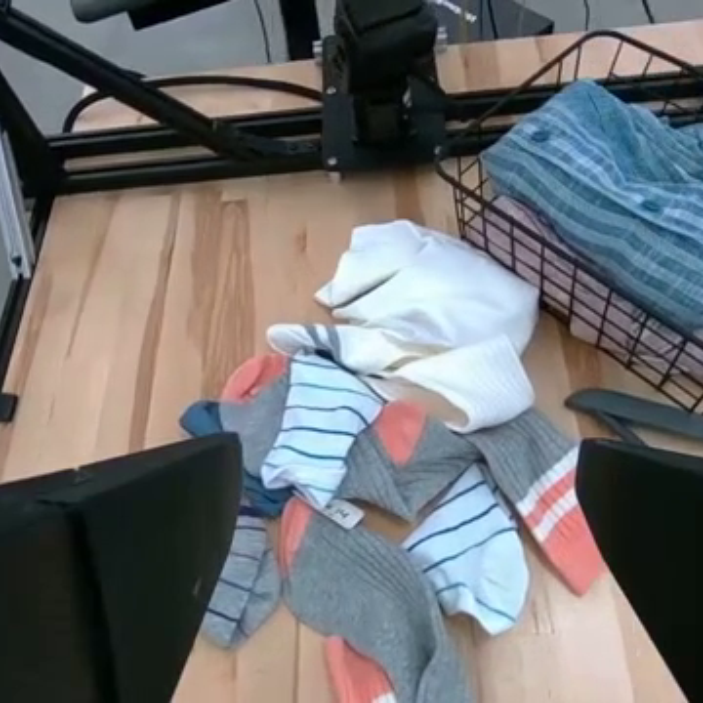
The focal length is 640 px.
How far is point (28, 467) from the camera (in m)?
0.527
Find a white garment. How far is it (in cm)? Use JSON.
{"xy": [440, 311], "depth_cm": 50.7}
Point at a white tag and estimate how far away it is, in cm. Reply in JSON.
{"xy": [340, 510], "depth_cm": 46.4}
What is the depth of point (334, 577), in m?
0.447
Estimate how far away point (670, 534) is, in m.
0.086
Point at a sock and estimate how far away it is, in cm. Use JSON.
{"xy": [465, 549], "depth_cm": 44.1}
